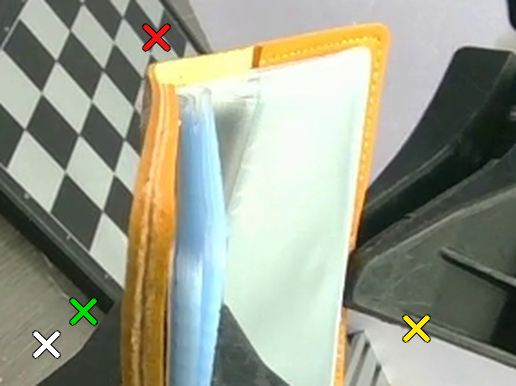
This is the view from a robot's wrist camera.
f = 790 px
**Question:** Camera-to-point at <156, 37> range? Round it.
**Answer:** It's 63 cm away.

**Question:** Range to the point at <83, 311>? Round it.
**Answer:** Maybe 46 cm.

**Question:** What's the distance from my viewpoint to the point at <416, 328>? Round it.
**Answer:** The camera is 22 cm from the point at <416, 328>.

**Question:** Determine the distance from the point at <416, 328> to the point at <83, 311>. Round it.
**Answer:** About 28 cm apart.

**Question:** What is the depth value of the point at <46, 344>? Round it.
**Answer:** Close to 42 cm.

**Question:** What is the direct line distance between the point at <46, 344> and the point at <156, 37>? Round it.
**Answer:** Just about 30 cm.

